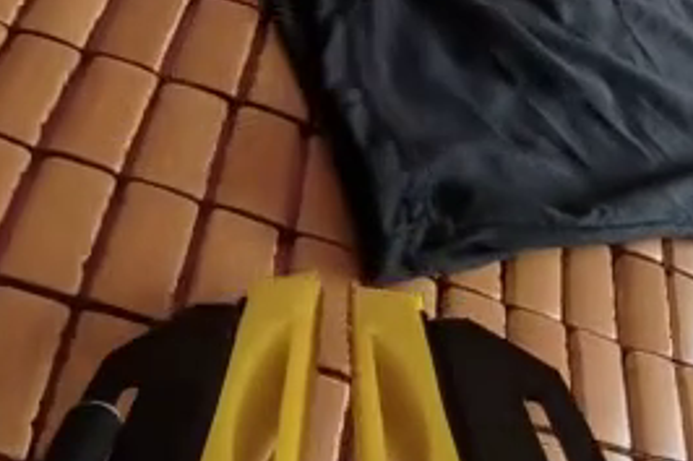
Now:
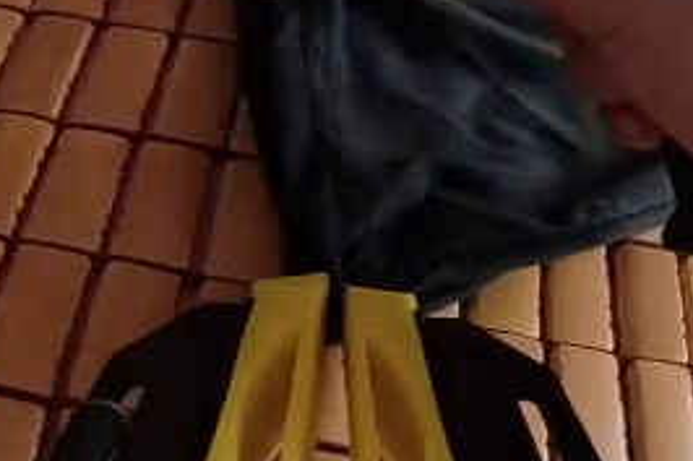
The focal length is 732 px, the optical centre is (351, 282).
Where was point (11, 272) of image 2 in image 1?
[121, 205]
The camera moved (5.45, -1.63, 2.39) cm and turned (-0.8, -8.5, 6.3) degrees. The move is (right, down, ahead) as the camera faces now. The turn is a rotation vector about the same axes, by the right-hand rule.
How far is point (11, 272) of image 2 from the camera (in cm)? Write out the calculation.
Same point in image 1: (121, 205)
Lens distortion: too large to triangulate
Estimated depth: about 18.6 cm
